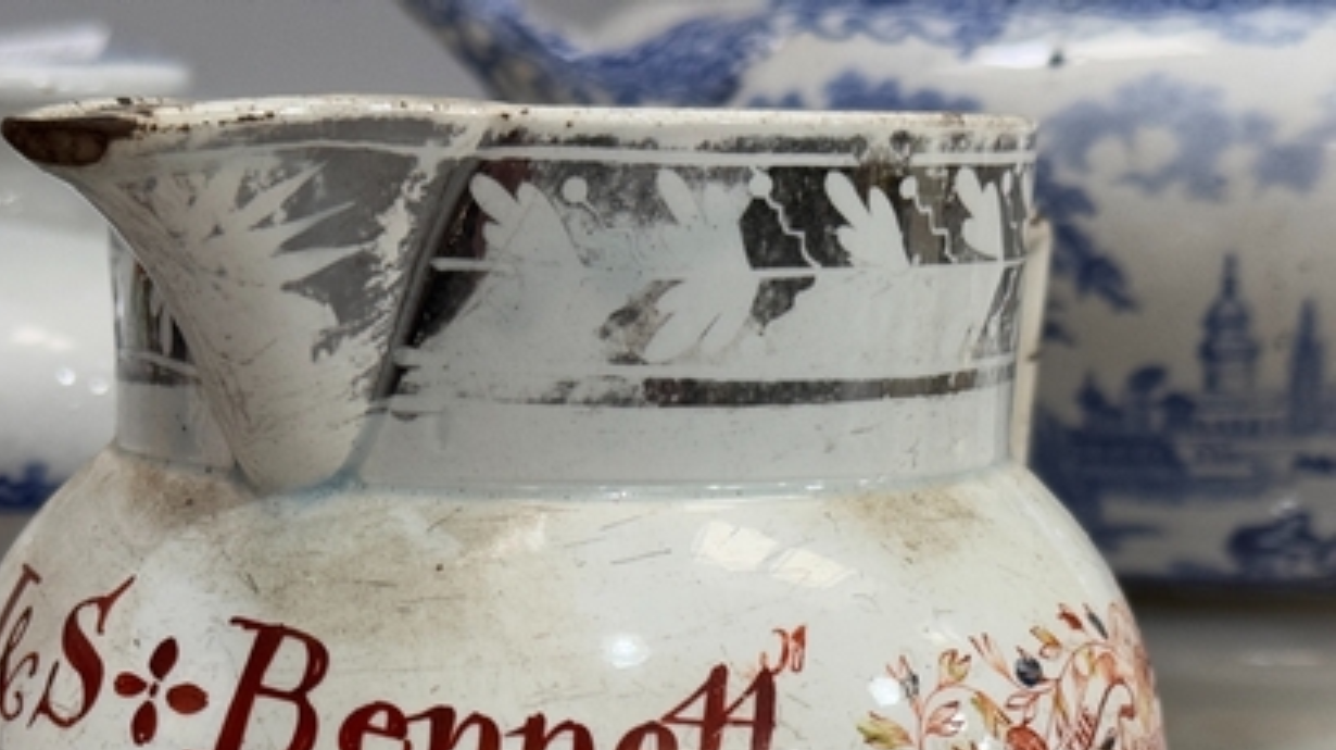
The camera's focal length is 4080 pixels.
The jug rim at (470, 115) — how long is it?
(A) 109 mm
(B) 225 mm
A
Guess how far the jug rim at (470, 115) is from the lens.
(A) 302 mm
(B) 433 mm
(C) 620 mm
B
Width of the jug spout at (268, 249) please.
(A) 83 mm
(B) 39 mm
B
